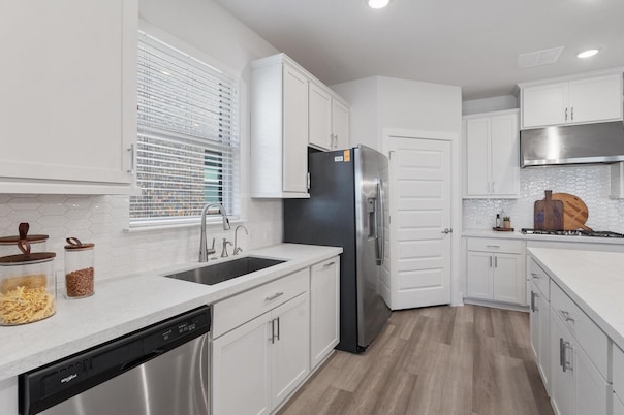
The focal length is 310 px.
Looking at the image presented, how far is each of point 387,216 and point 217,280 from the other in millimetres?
1870

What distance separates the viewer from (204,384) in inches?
52.9

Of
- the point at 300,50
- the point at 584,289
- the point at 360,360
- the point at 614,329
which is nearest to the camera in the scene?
the point at 614,329

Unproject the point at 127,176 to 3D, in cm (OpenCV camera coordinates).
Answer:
(-81, -14, 137)

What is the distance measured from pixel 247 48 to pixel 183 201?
146cm

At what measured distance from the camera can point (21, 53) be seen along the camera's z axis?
3.36 ft

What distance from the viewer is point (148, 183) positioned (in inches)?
72.9

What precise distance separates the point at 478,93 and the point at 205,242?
4015mm

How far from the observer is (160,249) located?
6.18 feet

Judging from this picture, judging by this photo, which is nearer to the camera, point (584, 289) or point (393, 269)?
point (584, 289)

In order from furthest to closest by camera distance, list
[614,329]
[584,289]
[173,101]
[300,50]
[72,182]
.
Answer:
1. [300,50]
2. [173,101]
3. [584,289]
4. [72,182]
5. [614,329]

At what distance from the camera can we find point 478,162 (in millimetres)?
4107

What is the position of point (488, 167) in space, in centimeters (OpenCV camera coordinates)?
(230, -52, 407)

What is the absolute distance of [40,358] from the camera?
85 centimetres

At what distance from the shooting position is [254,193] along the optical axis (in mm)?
2595

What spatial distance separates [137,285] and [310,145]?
1.85 meters

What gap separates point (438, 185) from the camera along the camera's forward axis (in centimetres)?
383

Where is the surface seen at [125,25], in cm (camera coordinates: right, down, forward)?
(-81, -79, 134)

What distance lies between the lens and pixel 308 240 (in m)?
2.85

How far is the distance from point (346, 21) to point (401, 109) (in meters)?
1.45

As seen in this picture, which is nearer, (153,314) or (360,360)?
(153,314)

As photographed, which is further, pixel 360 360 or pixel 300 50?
pixel 300 50

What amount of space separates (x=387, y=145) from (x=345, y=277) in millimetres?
1745
